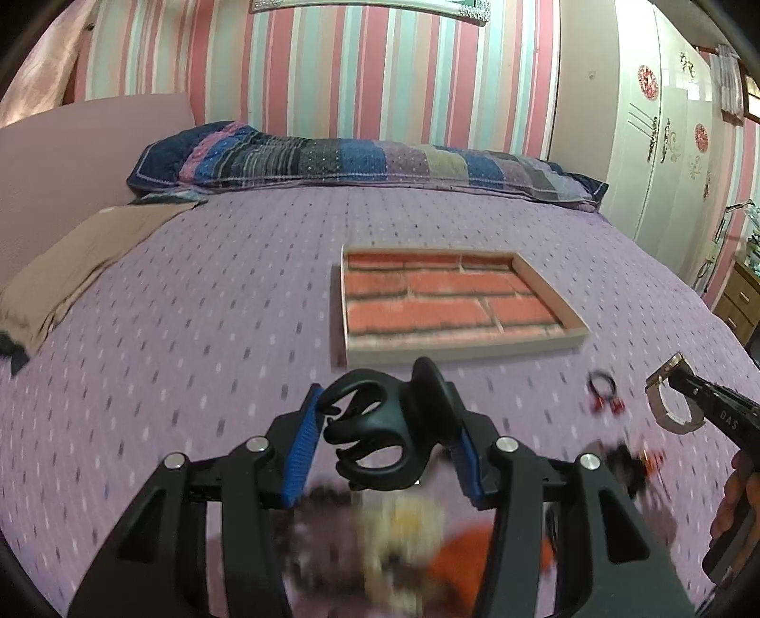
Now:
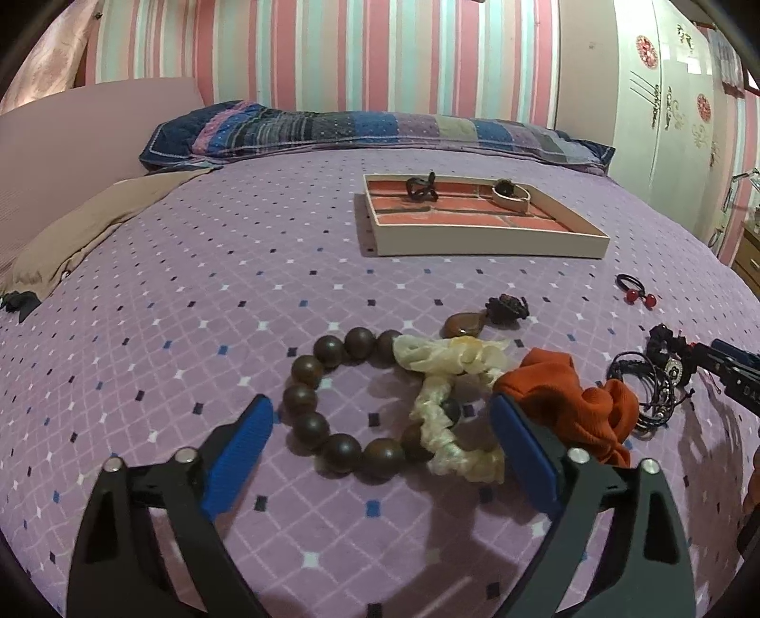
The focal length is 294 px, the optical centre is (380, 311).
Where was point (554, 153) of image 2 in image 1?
[545, 190]
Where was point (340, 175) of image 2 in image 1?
[321, 231]
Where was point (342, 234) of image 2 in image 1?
[314, 332]
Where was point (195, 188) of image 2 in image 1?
[178, 232]
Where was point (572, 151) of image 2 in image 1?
[564, 187]
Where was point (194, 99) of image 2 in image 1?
[185, 117]
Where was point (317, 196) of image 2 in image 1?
[295, 265]
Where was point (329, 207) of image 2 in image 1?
[305, 286]
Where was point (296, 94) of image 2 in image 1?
[287, 116]
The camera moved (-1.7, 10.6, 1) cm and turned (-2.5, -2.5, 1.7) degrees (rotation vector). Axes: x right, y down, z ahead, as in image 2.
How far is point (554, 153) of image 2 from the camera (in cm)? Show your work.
Match in image 1: (545, 190)
Lens distortion: too large to triangulate
Depth by eye ~ 103.1 cm
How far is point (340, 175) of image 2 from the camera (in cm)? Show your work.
Match in image 1: (321, 231)
Lens distortion: too large to triangulate
Depth by eye ~ 60.3 cm
